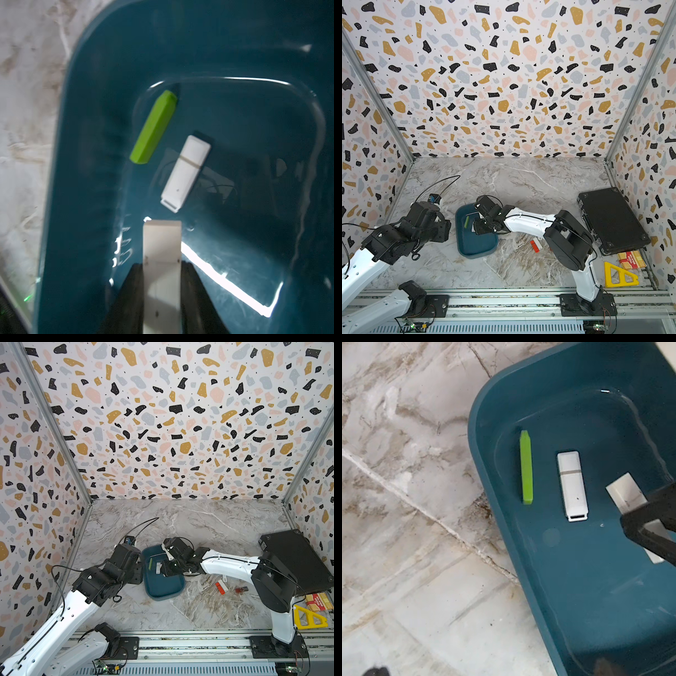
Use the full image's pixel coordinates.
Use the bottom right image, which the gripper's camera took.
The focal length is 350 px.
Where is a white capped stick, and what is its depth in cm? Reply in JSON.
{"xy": [572, 484], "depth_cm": 29.1}
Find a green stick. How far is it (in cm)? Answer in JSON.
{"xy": [525, 466], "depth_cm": 28.8}
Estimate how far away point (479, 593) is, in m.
0.284
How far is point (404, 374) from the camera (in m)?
0.326
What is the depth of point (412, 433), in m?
0.314
